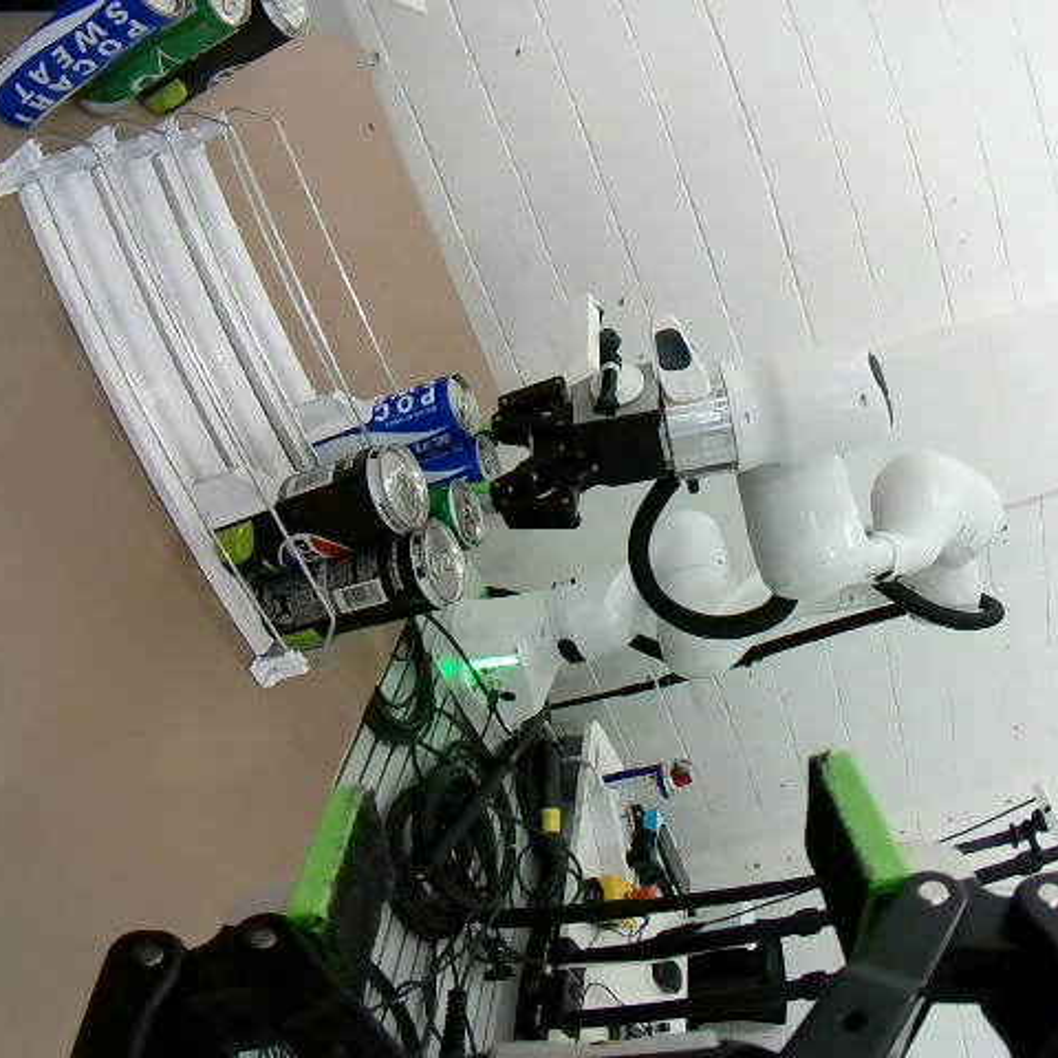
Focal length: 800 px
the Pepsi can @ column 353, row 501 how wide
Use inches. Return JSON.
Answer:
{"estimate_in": 2.1}
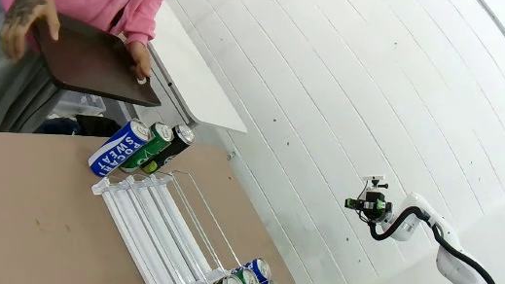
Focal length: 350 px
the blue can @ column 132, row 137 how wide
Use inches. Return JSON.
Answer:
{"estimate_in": 1.9}
